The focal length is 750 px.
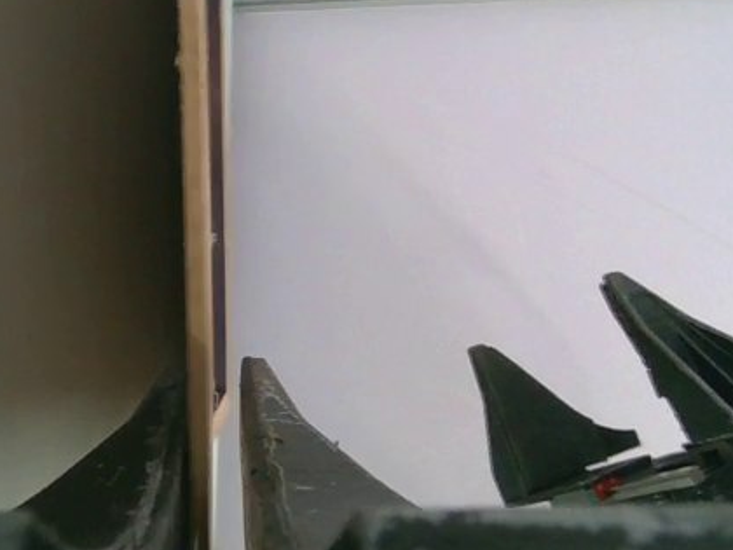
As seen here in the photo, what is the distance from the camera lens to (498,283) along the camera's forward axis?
674mm

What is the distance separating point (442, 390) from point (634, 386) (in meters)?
0.154

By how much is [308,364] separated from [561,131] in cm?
30.5

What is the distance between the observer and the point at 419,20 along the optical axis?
728 mm

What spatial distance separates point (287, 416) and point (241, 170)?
0.600 metres

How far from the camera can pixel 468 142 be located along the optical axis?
702 mm

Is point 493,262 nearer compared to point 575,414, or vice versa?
point 575,414

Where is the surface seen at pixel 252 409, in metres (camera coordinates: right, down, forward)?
(-0.017, 0.020, 0.110)

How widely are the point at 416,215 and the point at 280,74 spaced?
0.613 ft

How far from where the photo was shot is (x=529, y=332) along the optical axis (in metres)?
0.666

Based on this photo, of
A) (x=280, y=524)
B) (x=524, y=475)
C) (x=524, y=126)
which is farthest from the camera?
(x=524, y=126)

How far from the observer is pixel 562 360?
0.662 metres

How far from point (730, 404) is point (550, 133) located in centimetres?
39.0

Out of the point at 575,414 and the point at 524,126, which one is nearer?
the point at 575,414

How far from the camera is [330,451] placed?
0.095 m

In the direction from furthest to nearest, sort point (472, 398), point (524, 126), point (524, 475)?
point (524, 126) > point (472, 398) > point (524, 475)

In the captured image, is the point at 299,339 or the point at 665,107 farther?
the point at 665,107

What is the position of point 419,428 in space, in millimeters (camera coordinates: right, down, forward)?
(42, 129, 642)

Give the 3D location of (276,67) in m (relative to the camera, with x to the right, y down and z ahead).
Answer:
(-0.086, -0.197, 0.711)

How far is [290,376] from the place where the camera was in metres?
0.645

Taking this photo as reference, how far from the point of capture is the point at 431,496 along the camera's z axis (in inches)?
24.84

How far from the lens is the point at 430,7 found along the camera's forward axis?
0.732m

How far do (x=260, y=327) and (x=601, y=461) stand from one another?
1.038ft
